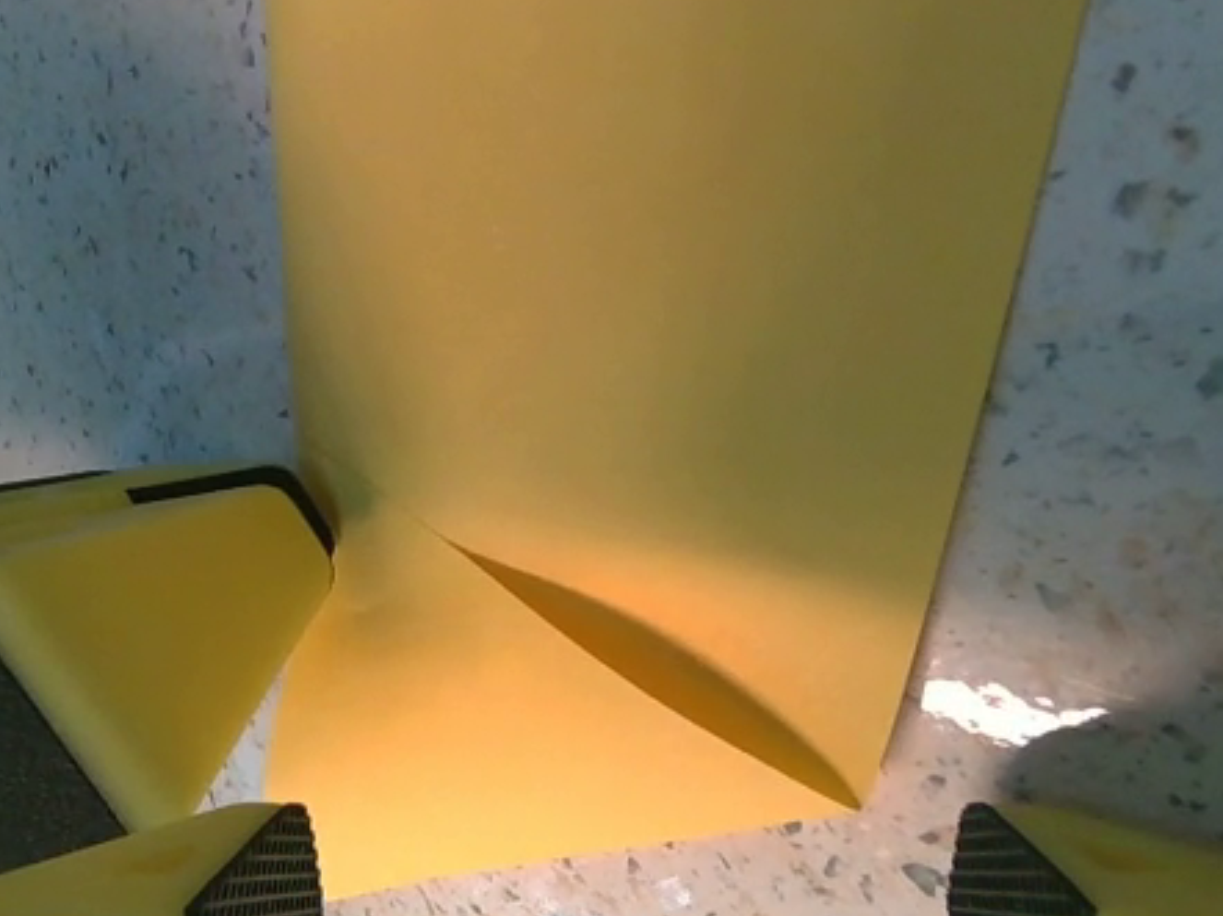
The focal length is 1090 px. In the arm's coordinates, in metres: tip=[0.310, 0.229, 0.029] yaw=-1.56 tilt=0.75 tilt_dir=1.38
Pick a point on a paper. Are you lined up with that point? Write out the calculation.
Paper: at (665, 81)
Going straight down, the gripper lands at: (779, 748)
Offset right in the picture ≈ -0.013 m
Offset up in the picture ≈ 0.063 m
Picture right, in the arm's axes = (cos(yaw), sin(yaw)) = (cos(-1.56), sin(-1.56)) = (0.011, -1.000)
Picture up, in the arm's axes = (-sin(yaw), cos(yaw)) = (1.000, 0.011)
Move = offset right · picture right + offset up · picture up = -0.013 · (0.011, -1.000) + 0.063 · (1.000, 0.011) = (0.063, 0.014) m
Target = tip + move = (0.310, 0.229) + (0.063, 0.014) = (0.373, 0.243) m
Distance to move = √(0.063² + 0.014²) = 0.065 m
Lined up (within 0.02 m)? 0.065 ≥ 0.02, so no
